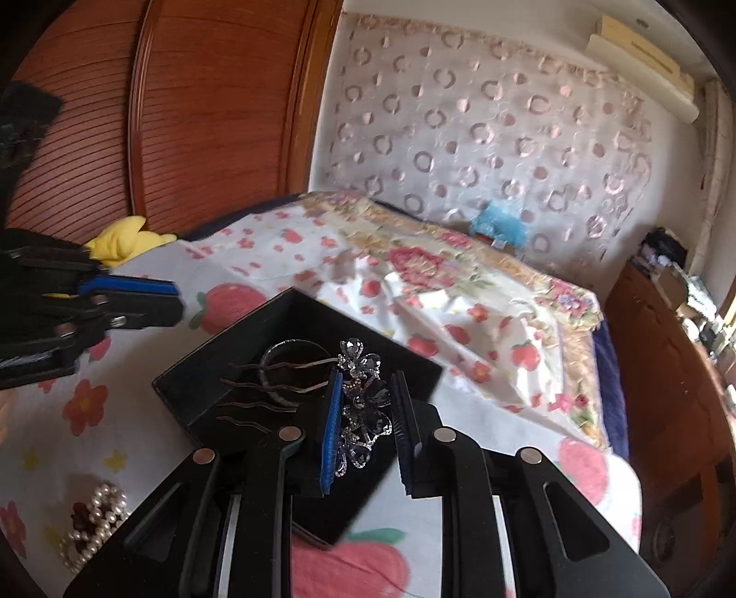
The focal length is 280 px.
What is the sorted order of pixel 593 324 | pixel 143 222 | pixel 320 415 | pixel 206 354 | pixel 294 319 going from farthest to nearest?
pixel 593 324
pixel 143 222
pixel 294 319
pixel 206 354
pixel 320 415

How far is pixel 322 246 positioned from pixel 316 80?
1.57 meters

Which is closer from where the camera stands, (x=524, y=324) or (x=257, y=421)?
(x=257, y=421)

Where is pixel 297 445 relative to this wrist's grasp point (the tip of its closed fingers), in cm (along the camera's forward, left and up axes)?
(-5.6, 2.1, -0.3)

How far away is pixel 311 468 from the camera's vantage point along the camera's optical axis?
6.8 cm

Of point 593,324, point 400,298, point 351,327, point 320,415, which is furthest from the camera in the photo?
point 593,324

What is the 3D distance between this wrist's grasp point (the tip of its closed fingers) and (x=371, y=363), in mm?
12

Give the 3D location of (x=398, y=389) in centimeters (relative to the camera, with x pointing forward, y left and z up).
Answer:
(10.6, -1.2, -3.1)

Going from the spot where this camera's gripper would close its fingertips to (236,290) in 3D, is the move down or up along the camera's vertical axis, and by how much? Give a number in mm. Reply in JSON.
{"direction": "up", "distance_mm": 57}

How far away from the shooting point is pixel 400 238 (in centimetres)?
112.2

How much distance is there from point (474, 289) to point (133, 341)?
3.056 feet

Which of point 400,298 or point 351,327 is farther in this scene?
point 400,298

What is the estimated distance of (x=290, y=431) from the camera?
0.257 feet

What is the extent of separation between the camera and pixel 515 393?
50.0cm

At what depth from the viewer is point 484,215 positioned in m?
1.71

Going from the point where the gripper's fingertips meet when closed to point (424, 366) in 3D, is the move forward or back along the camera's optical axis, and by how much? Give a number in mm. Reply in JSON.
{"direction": "forward", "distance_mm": 43}

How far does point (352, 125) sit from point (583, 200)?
1668 mm

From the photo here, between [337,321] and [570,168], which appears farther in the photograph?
[570,168]

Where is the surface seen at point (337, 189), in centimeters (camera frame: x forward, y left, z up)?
(206.7, 22.4, 94.4)

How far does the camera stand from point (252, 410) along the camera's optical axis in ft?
0.59

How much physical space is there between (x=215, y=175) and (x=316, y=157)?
1.38 meters

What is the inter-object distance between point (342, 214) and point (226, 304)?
971 mm

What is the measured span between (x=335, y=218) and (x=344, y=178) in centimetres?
111.2

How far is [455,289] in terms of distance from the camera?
0.89 metres

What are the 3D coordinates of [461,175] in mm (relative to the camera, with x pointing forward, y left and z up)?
(1645, -626, 891)

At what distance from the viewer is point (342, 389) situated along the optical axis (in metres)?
0.11

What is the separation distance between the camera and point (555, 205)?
143.6cm
